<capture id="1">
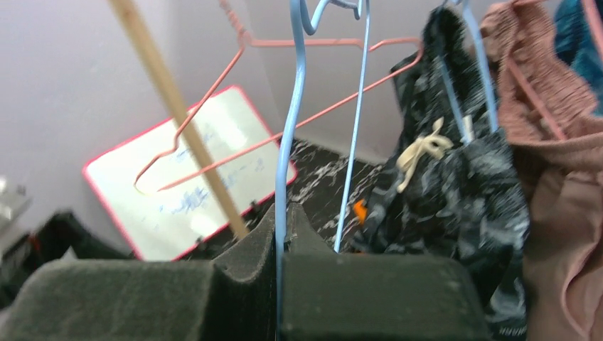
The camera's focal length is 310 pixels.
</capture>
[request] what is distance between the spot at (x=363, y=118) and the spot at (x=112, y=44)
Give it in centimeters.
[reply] 61.3
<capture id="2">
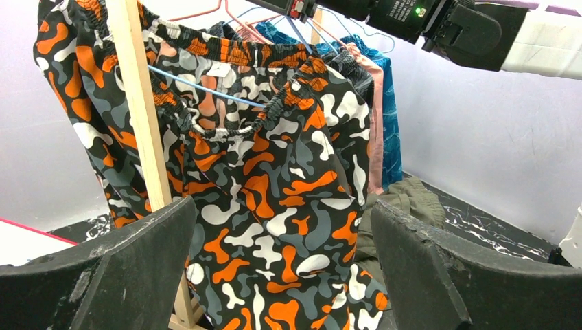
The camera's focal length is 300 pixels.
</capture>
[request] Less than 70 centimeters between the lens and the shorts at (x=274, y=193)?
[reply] yes
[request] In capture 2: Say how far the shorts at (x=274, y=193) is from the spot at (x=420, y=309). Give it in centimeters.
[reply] 27.6
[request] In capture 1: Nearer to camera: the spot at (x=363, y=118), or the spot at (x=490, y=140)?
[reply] spot at (x=490, y=140)
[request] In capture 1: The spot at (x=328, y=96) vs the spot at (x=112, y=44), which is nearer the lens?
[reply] spot at (x=112, y=44)
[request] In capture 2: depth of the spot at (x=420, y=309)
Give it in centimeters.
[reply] 9.4
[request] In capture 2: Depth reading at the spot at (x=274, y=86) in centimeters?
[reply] 33.9
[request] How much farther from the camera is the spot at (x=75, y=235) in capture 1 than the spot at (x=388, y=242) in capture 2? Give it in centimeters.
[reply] 26.4
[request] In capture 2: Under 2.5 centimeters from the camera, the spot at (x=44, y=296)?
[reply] no
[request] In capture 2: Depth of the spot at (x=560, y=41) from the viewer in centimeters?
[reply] 28.0
